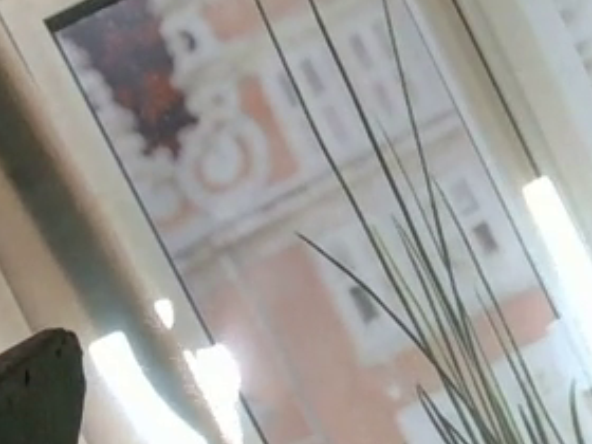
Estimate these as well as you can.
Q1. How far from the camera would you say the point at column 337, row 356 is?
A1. Approximately 28.1 centimetres

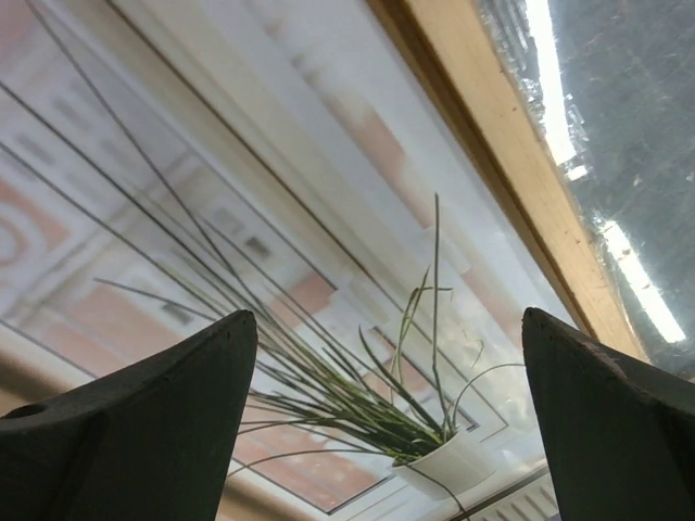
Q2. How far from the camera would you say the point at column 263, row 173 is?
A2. Approximately 16.0 centimetres

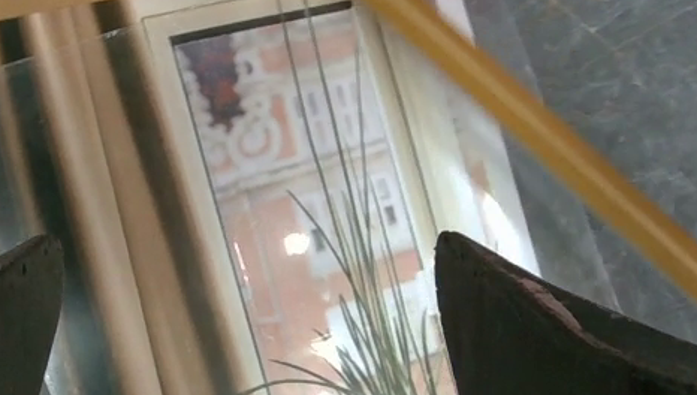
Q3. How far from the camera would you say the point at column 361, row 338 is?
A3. Approximately 34.1 centimetres

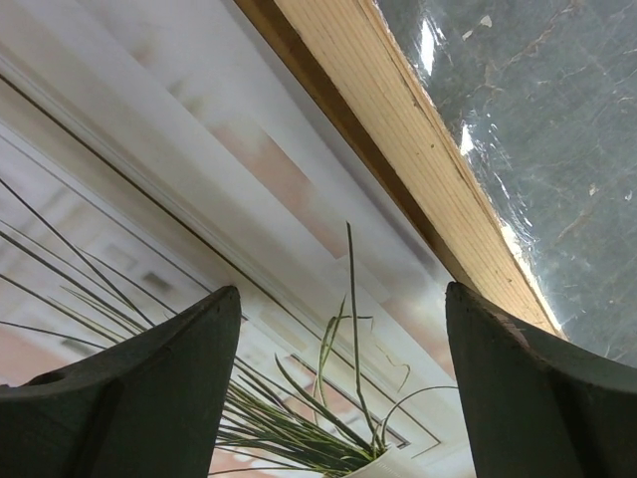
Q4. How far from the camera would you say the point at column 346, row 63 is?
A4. Approximately 11.2 centimetres

